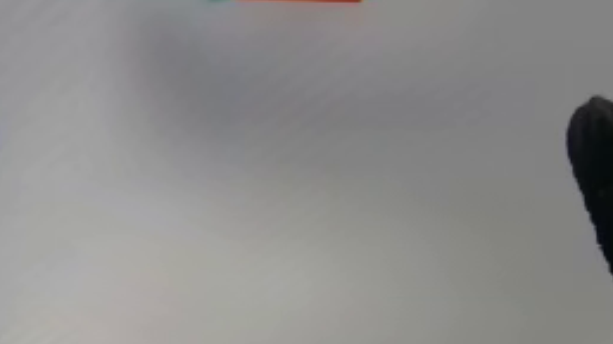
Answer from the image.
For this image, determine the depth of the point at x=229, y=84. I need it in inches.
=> approx. 7.8 inches
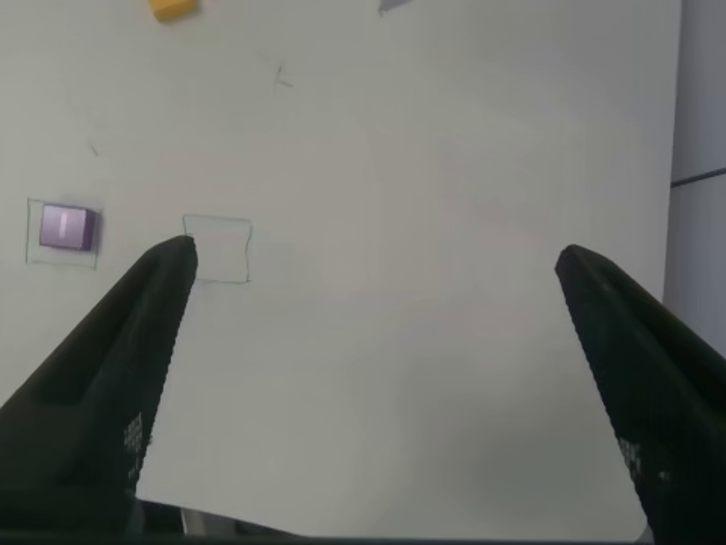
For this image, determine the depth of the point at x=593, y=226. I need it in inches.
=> approx. 15.8 inches
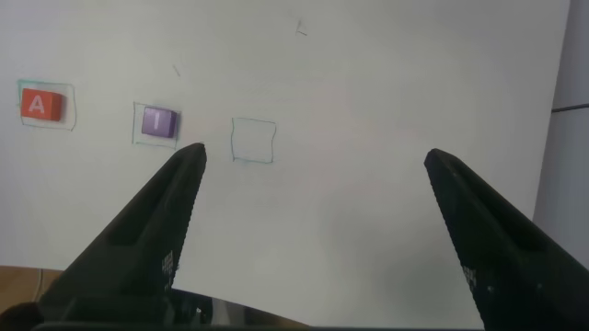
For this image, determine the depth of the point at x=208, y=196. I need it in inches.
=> approx. 13.5 inches
